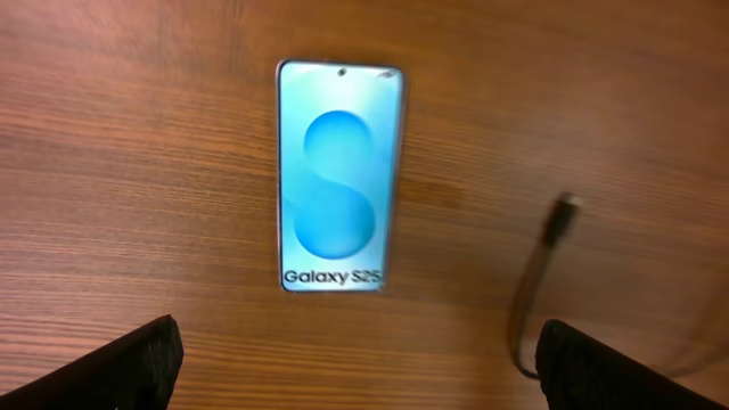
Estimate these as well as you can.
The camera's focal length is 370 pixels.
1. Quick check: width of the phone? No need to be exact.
3in.
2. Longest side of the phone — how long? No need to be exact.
6in.
